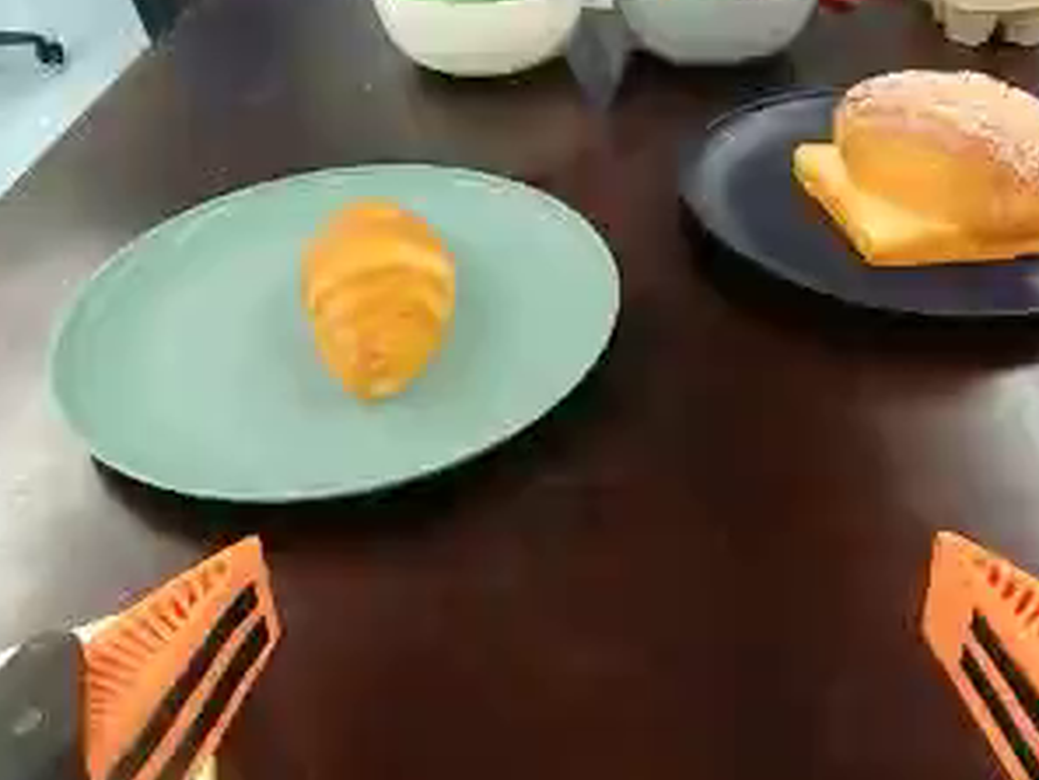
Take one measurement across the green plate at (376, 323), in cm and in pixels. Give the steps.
Actual span: about 24.4 cm
Opposite edges: (58, 394), (614, 271)
Apparent span = sqrt((614 - 58)^2 + (394 - 271)^2) = 569 px
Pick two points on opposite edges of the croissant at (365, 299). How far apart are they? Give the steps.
Actual span: about 6.2 cm
Opposite edges: (306, 299), (453, 299)
Apparent span = 453 - 306 = 147 px
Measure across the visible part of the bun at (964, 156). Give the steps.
Actual span: about 6.6 cm
Opposite edges: (940, 216), (995, 83)
Apparent span = sqrt((995 - 940)^2 + (216 - 83)^2) = 144 px
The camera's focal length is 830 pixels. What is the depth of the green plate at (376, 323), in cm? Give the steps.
Distance = focal length * actual span / apparent span = 830 * 24.4 / 569 = 35.6 cm
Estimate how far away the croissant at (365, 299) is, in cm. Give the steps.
Distance = focal length * actual span / apparent span = 830 * 6.2 / 147 = 35.0 cm
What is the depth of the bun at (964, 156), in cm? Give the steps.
Distance = focal length * actual span / apparent span = 830 * 6.6 / 144 = 38.0 cm
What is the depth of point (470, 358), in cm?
36.5
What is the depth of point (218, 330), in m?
0.381
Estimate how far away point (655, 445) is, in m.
0.336
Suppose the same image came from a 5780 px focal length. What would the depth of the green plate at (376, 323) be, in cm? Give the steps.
Distance = focal length * actual span / apparent span = 5780 * 24.4 / 569 = 247.9 cm
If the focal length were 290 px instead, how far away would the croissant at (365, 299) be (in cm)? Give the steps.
Distance = focal length * actual span / apparent span = 290 * 6.2 / 147 = 12.2 cm
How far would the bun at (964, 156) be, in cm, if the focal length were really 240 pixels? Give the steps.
Distance = focal length * actual span / apparent span = 240 * 6.6 / 144 = 11.0 cm
